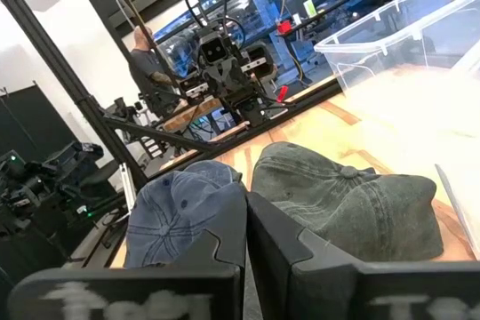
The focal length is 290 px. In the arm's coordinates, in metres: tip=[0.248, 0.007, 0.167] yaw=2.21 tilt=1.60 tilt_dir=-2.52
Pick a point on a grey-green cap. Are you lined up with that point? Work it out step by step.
Grey-green cap: pixel (343, 204)
Spot straight below the gripper: below the picture
Offset right in the picture ≈ 0.050 m
Offset up in the picture ≈ 0.129 m
Picture right, in the arm's axes = (cos(yaw), sin(yaw)) = (cos(2.21), sin(2.21)) = (-0.597, 0.803)
Picture up, in the arm's axes = (-sin(yaw), cos(yaw)) = (-0.803, -0.597)
Move = offset right · picture right + offset up · picture up = 0.050 · (-0.597, 0.803) + 0.129 · (-0.803, -0.597) = (-0.133, -0.037) m
New position = tip + move = (0.248, 0.007) + (-0.133, -0.037) = (0.115, -0.030) m
Distance to move = √((-0.133)² + (-0.037)²) = 0.138 m
Lined up (within 0.02 m)? 0.138 ≥ 0.02, so no
